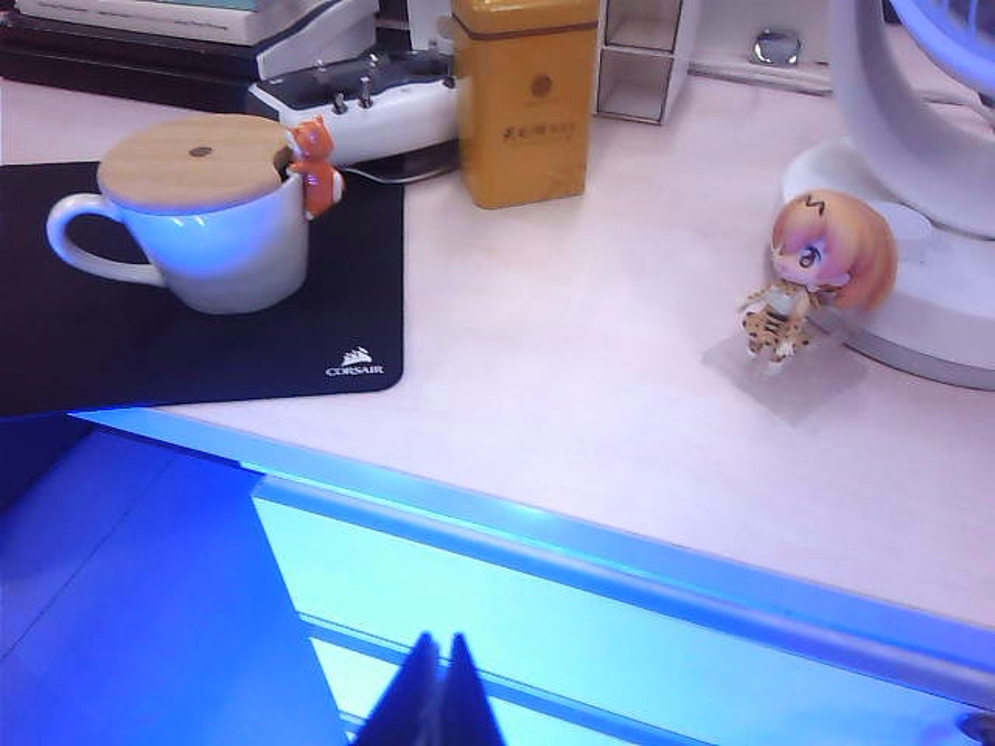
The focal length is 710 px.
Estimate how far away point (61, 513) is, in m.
1.230
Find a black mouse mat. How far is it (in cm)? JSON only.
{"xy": [187, 334], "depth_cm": 39.2}
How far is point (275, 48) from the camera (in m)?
0.602
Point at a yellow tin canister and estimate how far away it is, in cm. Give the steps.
Pixel: (527, 101)
Opposite edges: (459, 104), (593, 104)
Apparent span = 593 - 459 = 134 px
Physical span: about 8.9 cm
Distance = focal length * physical span / apparent span = 710 * 8.9 / 134 = 47.2 cm
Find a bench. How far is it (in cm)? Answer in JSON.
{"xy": [590, 387], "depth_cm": 36.9}
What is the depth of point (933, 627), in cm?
28.1
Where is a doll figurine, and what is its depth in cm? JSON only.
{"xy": [810, 282], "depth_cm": 32.7}
